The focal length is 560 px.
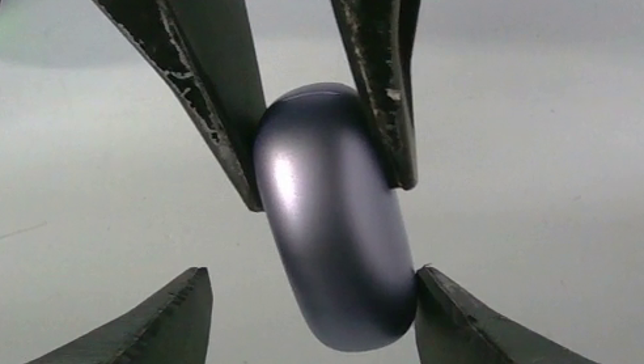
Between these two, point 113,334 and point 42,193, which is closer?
point 113,334

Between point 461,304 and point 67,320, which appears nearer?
point 461,304

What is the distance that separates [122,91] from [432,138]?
0.854ft

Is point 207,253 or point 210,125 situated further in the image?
point 207,253

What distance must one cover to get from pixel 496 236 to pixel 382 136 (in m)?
0.347

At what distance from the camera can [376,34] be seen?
99 mm

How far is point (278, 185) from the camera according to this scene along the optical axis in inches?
4.59

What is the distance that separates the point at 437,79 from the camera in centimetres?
47.9

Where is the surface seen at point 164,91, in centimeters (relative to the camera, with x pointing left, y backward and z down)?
(13.2, -47.3, -7.5)

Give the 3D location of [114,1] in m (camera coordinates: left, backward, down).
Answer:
(0.035, -0.096, -0.030)

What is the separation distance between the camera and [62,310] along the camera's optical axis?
41.4cm

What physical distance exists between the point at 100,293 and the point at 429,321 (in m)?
0.353

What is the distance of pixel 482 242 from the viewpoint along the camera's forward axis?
434 millimetres

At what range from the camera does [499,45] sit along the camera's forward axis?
1.609ft

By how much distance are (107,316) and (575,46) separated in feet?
1.449

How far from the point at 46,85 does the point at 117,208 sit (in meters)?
0.129

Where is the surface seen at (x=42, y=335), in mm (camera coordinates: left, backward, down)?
(208, -408, 115)

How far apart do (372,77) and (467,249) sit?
34.9 cm

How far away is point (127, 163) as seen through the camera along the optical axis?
45.2 cm

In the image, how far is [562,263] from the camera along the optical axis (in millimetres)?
430

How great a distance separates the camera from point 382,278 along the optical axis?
4.65 inches

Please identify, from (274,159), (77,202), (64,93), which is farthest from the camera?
(64,93)

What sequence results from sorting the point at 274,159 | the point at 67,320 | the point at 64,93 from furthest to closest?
the point at 64,93
the point at 67,320
the point at 274,159
